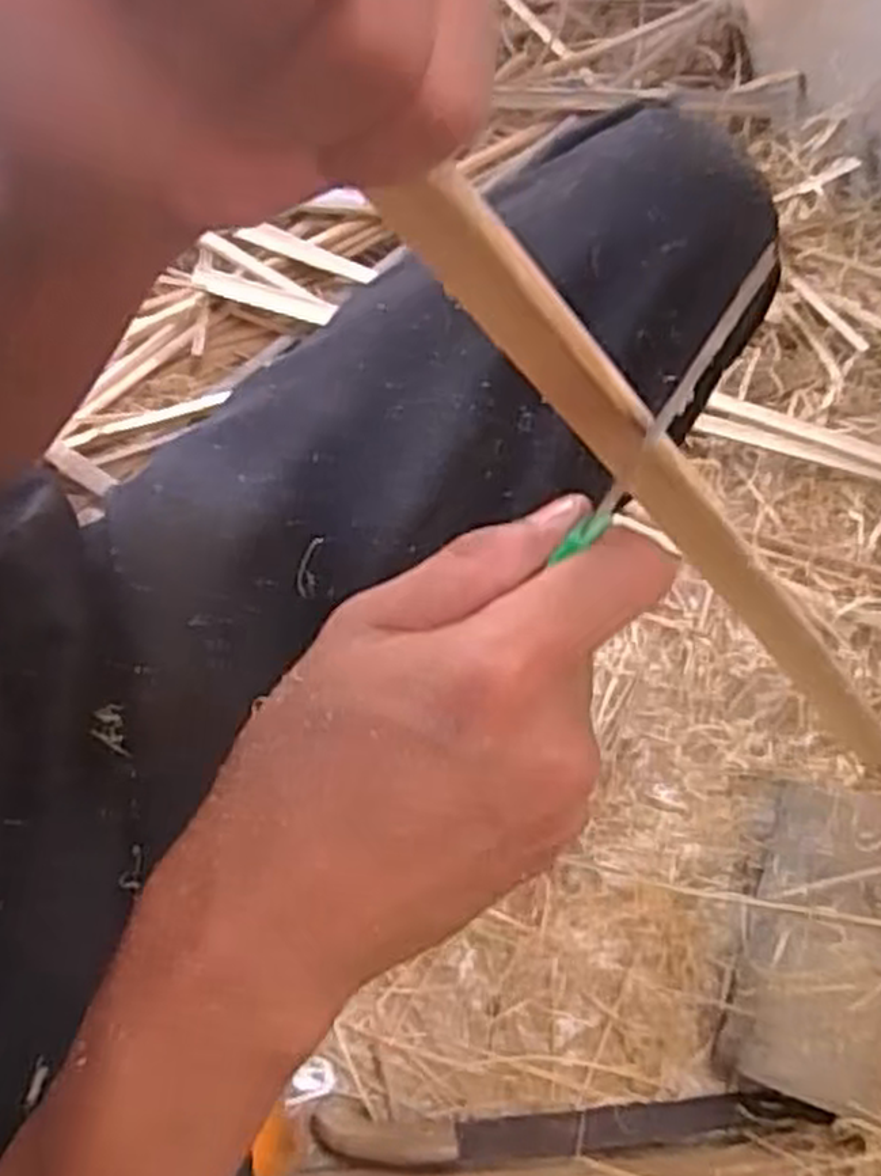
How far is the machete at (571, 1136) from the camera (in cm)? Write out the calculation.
Edge pixels: (310, 1133), (831, 1120)
Physical size ≈ 34.7 cm
Apparent size = √((831 - 310)² + (1133 - 1120)²) = 521 px
Focal length ≈ 1020 px
Distance from the camera = focal length · physical size / apparent size = 1020 · 34.7 / 521 = 67.9 cm
